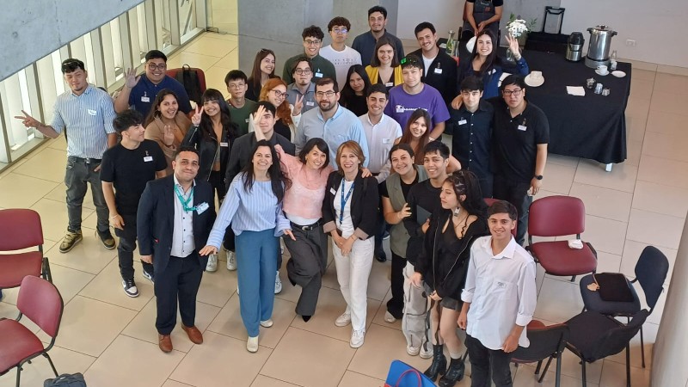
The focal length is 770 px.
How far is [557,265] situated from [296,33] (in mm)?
3912

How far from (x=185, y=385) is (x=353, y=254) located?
1.59 m

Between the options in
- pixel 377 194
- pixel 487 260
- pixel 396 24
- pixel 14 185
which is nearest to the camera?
pixel 487 260

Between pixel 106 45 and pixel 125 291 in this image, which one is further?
pixel 106 45

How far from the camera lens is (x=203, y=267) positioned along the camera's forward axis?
5.88 m

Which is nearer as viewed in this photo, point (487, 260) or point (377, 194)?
point (487, 260)

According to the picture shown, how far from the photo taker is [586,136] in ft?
29.7

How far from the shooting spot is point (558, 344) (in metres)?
5.25

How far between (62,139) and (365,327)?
492 centimetres

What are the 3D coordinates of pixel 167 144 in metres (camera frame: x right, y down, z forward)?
(-1.52, -0.42, 6.62)

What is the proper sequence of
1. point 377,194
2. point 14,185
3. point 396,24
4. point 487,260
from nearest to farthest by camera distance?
1. point 487,260
2. point 377,194
3. point 14,185
4. point 396,24

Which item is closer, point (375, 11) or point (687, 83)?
point (375, 11)

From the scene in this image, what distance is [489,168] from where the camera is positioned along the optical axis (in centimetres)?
689

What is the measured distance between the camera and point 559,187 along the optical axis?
873 cm

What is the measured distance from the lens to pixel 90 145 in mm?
6859

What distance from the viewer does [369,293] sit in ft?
22.4

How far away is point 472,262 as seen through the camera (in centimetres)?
495

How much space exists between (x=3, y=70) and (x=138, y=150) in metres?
2.02

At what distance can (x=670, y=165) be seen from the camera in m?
9.26

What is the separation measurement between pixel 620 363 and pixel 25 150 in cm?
675

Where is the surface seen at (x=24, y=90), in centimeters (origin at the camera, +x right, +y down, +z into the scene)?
(-372, -120, 898)

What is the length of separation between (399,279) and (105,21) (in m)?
2.98

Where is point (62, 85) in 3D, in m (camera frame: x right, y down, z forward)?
(-3.54, -1.36, 9.69)
